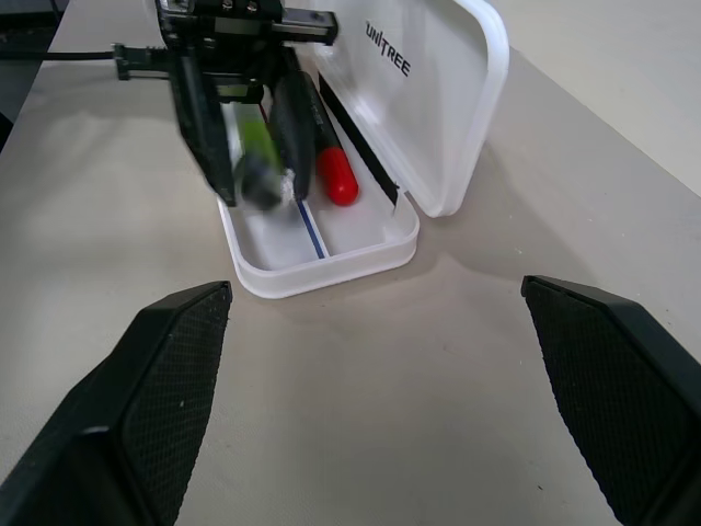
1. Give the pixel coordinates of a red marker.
(325, 153)
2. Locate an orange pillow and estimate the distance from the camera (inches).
Can't see any orange pillow
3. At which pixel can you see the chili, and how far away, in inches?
Not found
